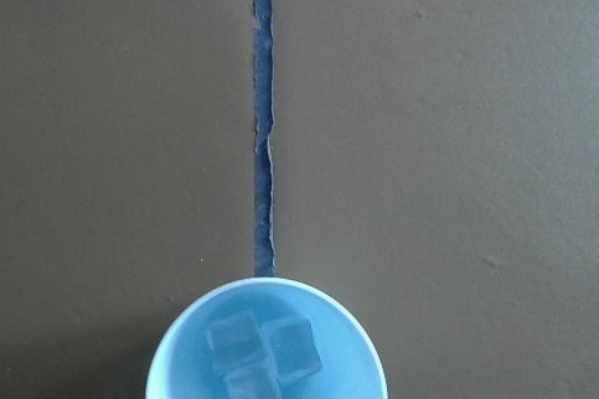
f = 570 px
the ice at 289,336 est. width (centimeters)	1.9
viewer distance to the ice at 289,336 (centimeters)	25.7
